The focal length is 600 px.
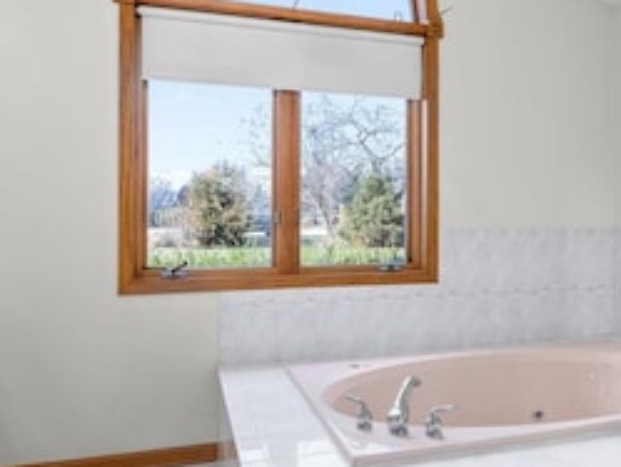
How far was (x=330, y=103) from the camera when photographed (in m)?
2.95

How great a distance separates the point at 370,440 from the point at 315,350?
107 centimetres

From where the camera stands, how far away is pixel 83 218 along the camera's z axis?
267cm

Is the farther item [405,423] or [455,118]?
[455,118]

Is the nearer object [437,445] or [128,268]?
[437,445]

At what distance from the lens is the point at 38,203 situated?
8.65ft

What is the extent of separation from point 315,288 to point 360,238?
1.22 ft

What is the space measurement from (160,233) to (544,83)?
2.09 m

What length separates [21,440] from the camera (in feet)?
8.71

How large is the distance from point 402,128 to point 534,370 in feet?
4.44

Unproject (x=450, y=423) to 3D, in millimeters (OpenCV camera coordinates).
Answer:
(641, 839, 2622)

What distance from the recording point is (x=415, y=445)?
1.68 metres

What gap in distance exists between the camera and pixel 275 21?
2.79m

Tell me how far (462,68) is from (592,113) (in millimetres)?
795

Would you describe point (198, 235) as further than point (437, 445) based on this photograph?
Yes

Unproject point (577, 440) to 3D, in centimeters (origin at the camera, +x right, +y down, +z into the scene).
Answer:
(82, 63, 175)

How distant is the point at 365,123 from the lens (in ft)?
9.82

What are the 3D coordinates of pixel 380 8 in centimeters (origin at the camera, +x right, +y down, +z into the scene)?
(37, -113, 294)

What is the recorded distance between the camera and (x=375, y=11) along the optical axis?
2925 millimetres

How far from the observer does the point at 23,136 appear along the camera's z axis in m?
2.62

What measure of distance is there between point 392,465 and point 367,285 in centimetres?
130
